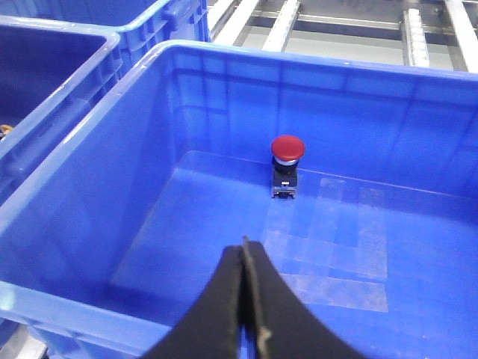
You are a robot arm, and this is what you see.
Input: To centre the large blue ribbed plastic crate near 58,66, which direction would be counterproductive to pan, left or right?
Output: Right.
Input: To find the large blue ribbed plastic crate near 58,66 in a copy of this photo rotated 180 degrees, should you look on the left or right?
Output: Right.
